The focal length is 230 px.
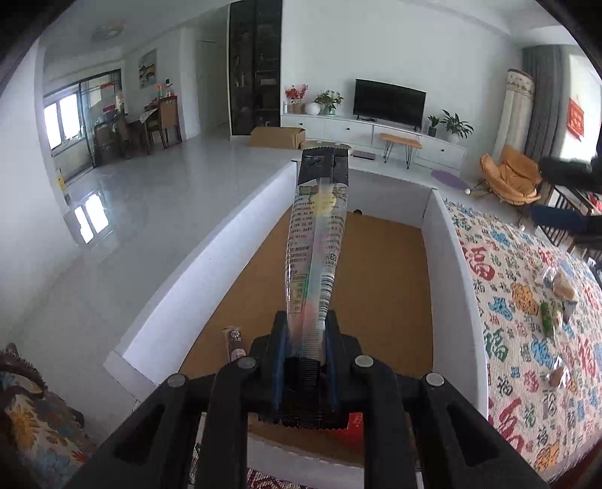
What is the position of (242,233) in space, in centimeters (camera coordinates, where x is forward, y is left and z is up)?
(32.1, 8.8, 3.6)

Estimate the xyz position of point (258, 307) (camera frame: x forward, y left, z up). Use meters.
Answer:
(0.296, 0.060, -0.064)

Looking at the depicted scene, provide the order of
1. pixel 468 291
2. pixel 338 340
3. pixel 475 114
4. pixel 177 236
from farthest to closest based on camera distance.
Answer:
pixel 475 114 → pixel 177 236 → pixel 468 291 → pixel 338 340

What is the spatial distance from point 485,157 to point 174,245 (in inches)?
108.61

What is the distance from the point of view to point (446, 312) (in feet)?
0.816

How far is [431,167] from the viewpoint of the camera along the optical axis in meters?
2.366

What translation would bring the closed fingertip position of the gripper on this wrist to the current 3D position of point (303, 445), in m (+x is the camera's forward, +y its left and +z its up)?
(0.040, 0.001, -0.146)

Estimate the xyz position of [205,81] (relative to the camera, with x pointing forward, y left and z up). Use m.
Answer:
(2.849, 1.701, 3.063)

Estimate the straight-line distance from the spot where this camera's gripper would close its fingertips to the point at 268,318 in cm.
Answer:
16.7

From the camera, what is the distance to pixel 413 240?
0.427 meters

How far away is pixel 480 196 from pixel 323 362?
2.666m

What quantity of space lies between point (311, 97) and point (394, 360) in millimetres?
3122

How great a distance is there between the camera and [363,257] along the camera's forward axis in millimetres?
382

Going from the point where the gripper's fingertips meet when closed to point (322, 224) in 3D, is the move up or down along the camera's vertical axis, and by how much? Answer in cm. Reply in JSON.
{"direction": "up", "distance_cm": 5.1}

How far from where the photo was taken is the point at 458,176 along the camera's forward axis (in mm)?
2294

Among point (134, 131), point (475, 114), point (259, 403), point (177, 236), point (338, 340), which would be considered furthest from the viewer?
point (134, 131)

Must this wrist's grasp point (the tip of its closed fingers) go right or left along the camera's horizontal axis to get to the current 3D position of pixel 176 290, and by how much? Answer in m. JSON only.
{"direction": "left", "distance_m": 0.128}

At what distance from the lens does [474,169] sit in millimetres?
2217

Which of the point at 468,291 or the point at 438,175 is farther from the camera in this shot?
the point at 438,175

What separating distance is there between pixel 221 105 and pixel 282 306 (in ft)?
13.487

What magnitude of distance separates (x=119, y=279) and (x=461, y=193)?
2973 millimetres

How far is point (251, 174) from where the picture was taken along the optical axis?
6.918 ft

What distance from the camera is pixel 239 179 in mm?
2020

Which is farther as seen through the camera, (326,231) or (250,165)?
(250,165)

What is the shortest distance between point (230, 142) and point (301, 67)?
1478mm

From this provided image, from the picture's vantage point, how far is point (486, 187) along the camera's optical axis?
171.0 centimetres
